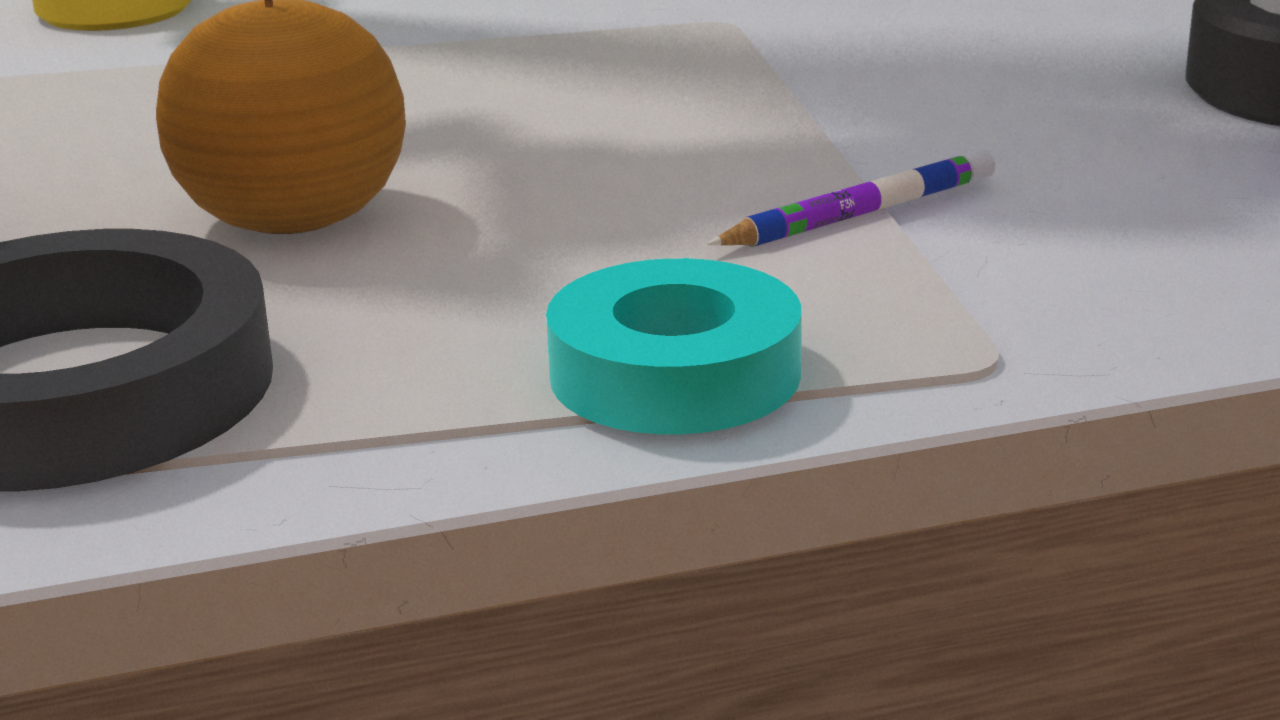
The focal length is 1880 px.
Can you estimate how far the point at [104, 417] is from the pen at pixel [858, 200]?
The actual distance between the pen at pixel [858, 200] and the point at [104, 417] is close to 0.248m.
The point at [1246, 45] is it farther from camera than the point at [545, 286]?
yes
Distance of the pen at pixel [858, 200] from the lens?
The z-distance from the camera to the pen at pixel [858, 200] is 0.586m.
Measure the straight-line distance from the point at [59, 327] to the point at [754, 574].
The point at [59, 327] and the point at [754, 574] sit about 1.026m from each other.
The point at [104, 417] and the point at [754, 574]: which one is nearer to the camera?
Looking at the point at [104, 417] and the point at [754, 574], what sits nearer the lens is the point at [104, 417].
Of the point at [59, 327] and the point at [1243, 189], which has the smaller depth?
Measured from the camera, the closer of the point at [59, 327] and the point at [1243, 189] is the point at [59, 327].
